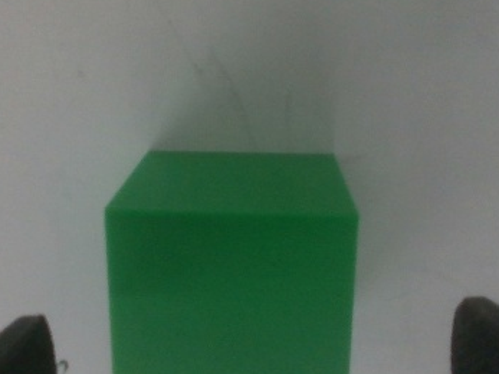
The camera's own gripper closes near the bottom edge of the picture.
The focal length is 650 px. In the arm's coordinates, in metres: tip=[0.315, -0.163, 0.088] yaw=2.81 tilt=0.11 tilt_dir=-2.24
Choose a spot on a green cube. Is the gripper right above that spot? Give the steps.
Green cube: pixel (232, 289)
Spot straight below the gripper: (257, 339)
Gap right in the image: about -0.005 m
Gap up in the image: about 0.010 m
Image right, in the arm's axes = (cos(yaw), sin(yaw)) = (cos(2.81), sin(2.81)) = (-0.946, 0.326)
Image up, in the arm's axes = (-sin(yaw), cos(yaw)) = (-0.326, -0.946)
Move = gap right * image right + gap up * image up = -0.005 * (-0.946, 0.326) + 0.010 * (-0.326, -0.946) = (0.001, -0.011) m
Target = tip + move = (0.315, -0.163) + (0.001, -0.011) = (0.316, -0.174) m
Distance to move = sqrt(0.001^2 + (-0.011)^2) = 0.011 m
Lined up (within 0.02 m)? 0.011 < 0.02, so yes
